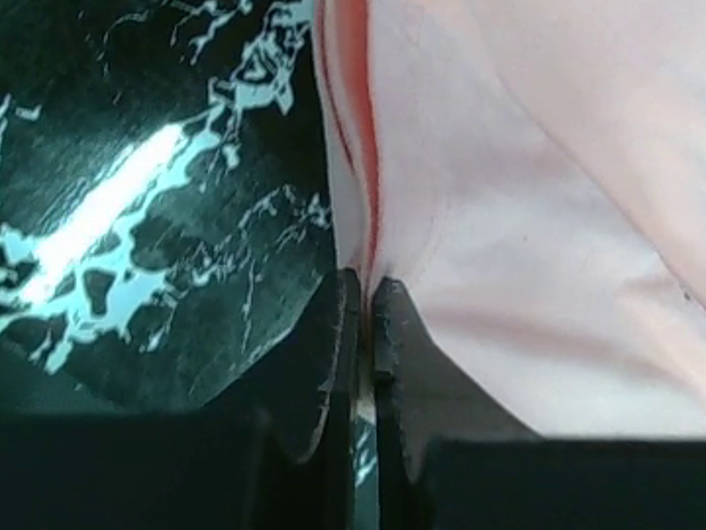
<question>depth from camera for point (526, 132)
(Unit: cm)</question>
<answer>27.8 centimeters</answer>
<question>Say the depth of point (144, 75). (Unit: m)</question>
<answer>0.234 meters</answer>
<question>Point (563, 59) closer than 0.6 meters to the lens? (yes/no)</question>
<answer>yes</answer>
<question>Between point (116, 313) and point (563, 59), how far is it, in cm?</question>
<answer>18.3 centimeters</answer>
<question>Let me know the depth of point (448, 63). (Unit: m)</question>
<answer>0.256 meters</answer>
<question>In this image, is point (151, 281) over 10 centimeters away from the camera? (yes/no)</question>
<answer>yes</answer>
